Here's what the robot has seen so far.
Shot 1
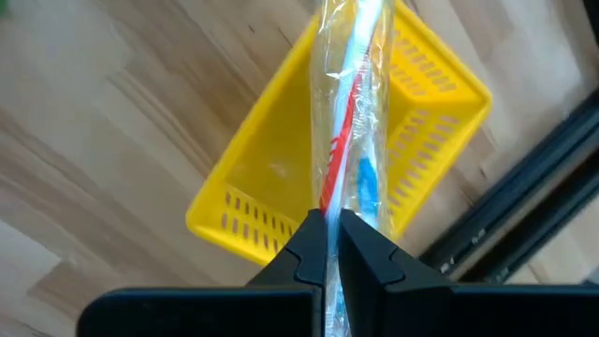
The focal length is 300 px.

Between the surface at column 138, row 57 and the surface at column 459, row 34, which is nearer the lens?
The surface at column 138, row 57.

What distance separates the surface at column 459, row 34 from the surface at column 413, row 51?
Roughly 8.0 centimetres.

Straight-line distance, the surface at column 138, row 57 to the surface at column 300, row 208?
Looks like 13.9 centimetres.

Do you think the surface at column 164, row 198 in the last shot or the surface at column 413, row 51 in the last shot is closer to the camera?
The surface at column 413, row 51 in the last shot is nearer the lens.

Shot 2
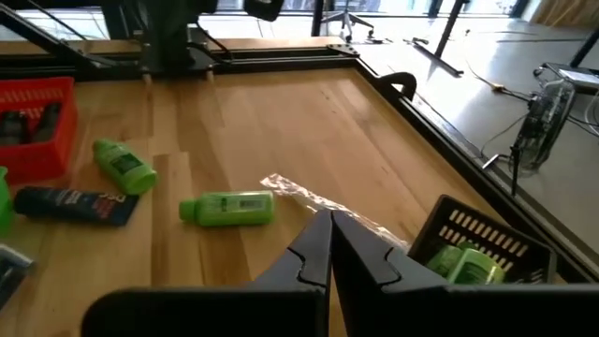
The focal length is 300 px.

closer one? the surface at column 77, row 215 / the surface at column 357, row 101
The surface at column 77, row 215 is closer.

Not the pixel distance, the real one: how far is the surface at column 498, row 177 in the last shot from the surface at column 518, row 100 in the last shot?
~127.6 centimetres

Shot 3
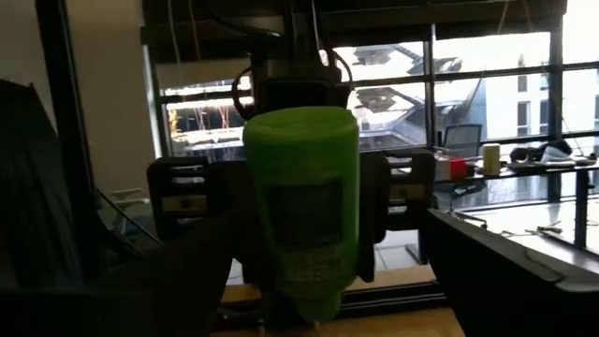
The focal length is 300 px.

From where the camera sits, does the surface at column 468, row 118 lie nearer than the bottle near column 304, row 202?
no

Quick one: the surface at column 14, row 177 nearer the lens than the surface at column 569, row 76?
yes

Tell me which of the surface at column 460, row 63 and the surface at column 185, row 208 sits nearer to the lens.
Pretty sure it's the surface at column 185, row 208.

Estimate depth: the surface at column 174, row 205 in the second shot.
About 33.9 centimetres from the camera.

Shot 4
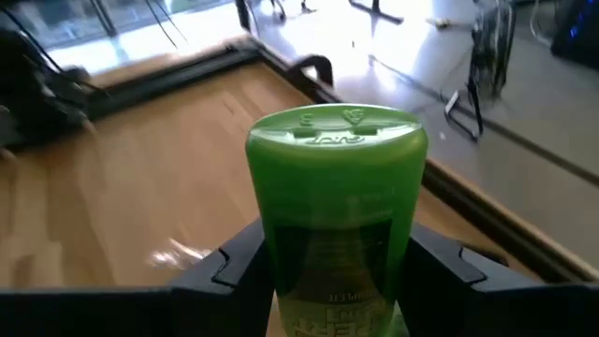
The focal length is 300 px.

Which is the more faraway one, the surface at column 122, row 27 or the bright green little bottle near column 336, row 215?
Looks like the surface at column 122, row 27.

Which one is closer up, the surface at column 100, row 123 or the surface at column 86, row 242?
The surface at column 86, row 242, it seems.

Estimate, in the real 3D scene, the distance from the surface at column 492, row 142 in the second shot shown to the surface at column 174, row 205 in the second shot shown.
approx 224.6 centimetres

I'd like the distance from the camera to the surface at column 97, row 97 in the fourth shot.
About 49.7 centimetres from the camera.

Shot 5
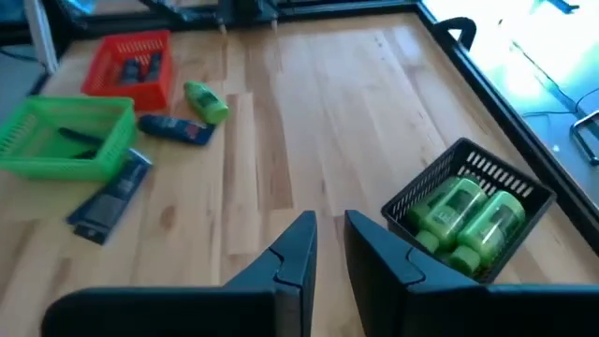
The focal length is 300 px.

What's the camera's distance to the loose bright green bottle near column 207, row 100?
Somewhere near 45.5 centimetres.

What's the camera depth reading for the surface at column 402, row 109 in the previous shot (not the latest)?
185.6 centimetres or so.

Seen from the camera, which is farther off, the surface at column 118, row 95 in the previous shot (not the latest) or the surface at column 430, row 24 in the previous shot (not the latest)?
The surface at column 430, row 24 in the previous shot (not the latest) lies farther out.

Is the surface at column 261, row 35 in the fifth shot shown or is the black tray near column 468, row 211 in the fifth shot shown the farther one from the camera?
Farther: the surface at column 261, row 35 in the fifth shot shown

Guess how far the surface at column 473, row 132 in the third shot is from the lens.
About 329.9 centimetres from the camera.

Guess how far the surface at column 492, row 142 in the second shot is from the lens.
That's 205.9 centimetres.

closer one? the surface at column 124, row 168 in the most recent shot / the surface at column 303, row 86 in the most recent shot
The surface at column 124, row 168 in the most recent shot is closest.

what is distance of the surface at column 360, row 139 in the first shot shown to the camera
Its depth is about 11.4 centimetres.

